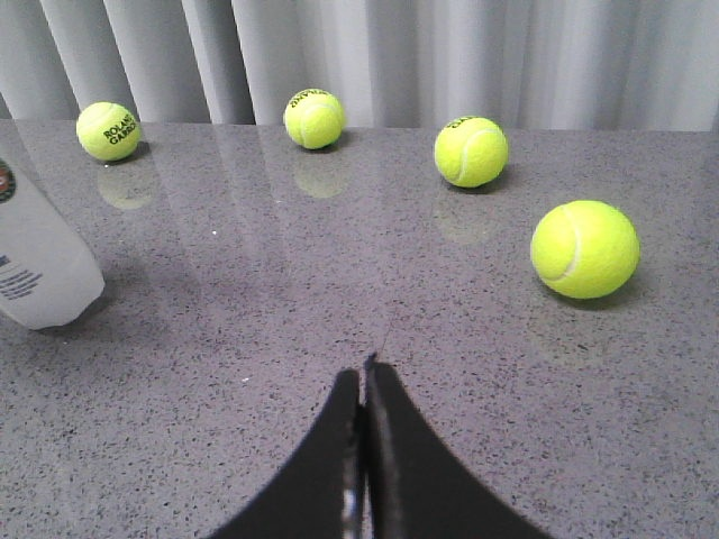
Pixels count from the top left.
Estimate the distance from the camera to the spot at pixel (342, 217). 0.506 meters
How far is the can near (39, 264) from me, looking through this camera? 0.377 meters
i need the depth for the spot at pixel (72, 431) 0.329 meters
If I'm looking through this camera, how far away is the spot at pixel (573, 64)? 0.603 meters
Please estimate how far the can near (39, 264) lies from the spot at pixel (192, 483). 0.191 meters
